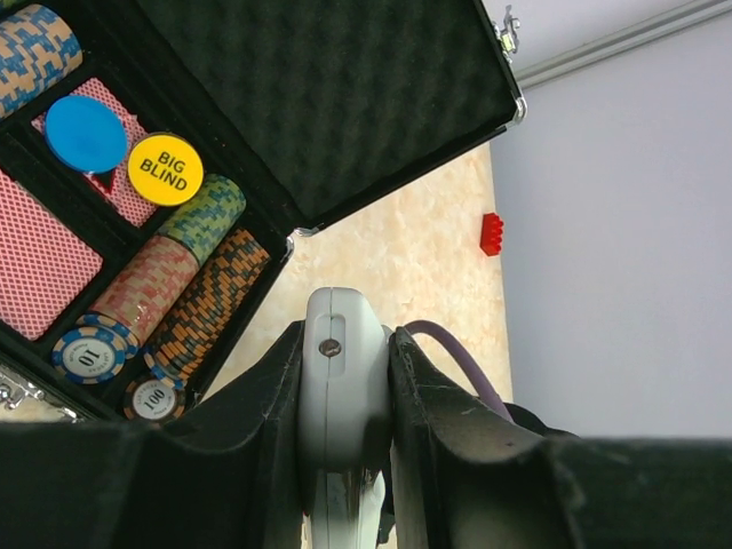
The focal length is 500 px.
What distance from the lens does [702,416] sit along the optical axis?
706mm

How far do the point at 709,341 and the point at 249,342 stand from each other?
65.1 cm

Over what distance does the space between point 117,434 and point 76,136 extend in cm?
33.0

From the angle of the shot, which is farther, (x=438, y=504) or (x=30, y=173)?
(x=30, y=173)

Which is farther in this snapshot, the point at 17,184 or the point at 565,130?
the point at 565,130

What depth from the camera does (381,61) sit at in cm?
35.1

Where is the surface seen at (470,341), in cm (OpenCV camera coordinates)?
(15.3, 9.8, 73.4)

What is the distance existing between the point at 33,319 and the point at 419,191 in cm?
50.0

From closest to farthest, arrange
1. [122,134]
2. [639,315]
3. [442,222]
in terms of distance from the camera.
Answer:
[122,134] → [442,222] → [639,315]

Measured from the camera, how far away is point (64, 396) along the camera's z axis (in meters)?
0.269

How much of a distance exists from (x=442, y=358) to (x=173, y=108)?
454 millimetres

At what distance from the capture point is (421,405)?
0.090m

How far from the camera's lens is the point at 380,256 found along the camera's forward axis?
1.920 feet

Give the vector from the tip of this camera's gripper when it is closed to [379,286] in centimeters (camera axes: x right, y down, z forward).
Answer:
(2.0, -0.5, 42.6)

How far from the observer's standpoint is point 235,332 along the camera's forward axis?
0.367 m

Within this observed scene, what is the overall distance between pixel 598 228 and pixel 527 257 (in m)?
0.124

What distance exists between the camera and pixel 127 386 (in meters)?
0.310

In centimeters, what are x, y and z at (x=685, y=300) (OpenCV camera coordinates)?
(46.4, 3.7, 72.9)

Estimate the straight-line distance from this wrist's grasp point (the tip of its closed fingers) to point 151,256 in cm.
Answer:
21.7

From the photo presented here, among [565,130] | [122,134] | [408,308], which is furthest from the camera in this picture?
[565,130]

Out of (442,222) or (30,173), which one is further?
(442,222)

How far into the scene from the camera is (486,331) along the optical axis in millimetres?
780

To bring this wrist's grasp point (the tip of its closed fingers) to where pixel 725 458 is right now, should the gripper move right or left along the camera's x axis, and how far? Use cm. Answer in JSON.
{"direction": "right", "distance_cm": 3.0}

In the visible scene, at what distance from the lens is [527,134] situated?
2.958ft

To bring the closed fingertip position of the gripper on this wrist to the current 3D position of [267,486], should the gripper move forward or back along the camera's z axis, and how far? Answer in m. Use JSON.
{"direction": "back", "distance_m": 0.082}

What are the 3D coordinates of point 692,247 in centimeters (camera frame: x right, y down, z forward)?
(47.3, -3.9, 72.9)

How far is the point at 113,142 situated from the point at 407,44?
0.211 metres
